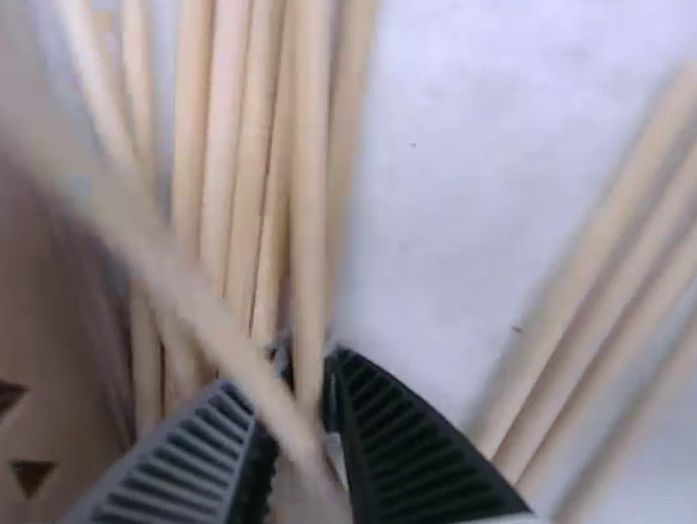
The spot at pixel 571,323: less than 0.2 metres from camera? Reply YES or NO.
YES.
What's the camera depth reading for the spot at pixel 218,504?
Approximately 0.112 metres.
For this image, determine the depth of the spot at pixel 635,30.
It's about 0.102 metres away.
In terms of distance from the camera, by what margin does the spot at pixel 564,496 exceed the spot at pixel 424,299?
The spot at pixel 564,496 sits 0.025 metres further back.
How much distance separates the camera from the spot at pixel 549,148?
0.114 metres, roughly.
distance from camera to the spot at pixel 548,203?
Maybe 0.118 metres.
